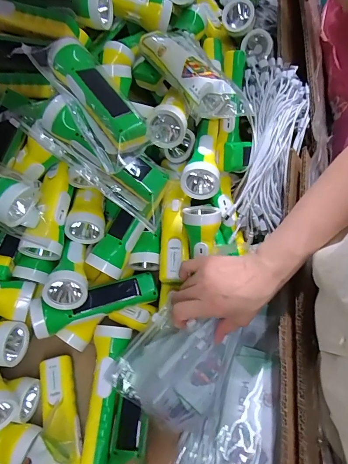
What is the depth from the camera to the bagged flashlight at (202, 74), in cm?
45.1
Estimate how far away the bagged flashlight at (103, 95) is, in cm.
40.5
